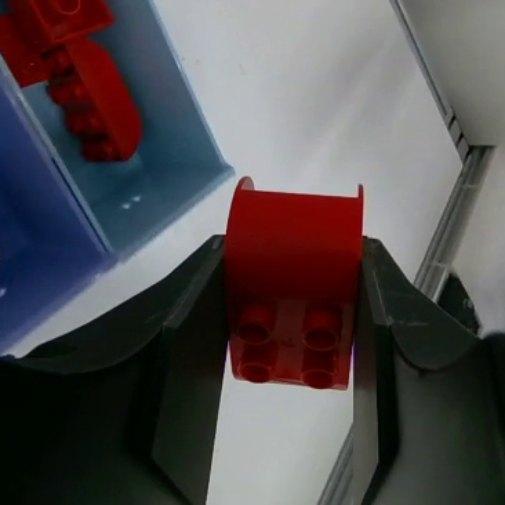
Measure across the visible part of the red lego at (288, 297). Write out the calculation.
Physical size ≈ 4.8 cm
Opposite edges: (281, 382), (297, 195)
Size in pixels = √((297 - 281)² + (382 - 195)²) = 188 px
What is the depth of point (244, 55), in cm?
37.5
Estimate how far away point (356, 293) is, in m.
0.123
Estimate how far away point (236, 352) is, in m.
0.137
